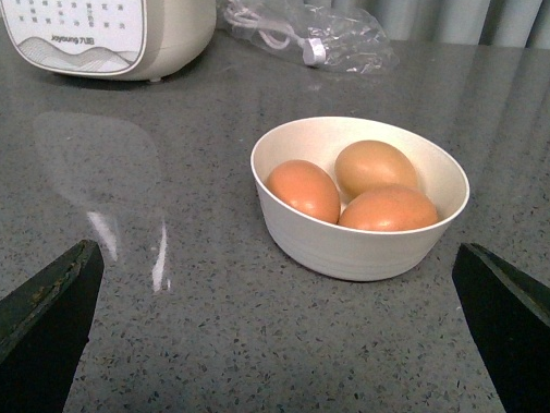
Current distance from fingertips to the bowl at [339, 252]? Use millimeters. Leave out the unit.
118
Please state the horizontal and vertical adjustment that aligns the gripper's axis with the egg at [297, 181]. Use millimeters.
26 right and 61 down
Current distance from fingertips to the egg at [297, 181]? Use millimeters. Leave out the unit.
140
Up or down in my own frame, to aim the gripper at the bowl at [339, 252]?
down
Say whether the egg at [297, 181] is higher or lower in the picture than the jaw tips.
higher
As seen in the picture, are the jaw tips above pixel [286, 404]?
yes
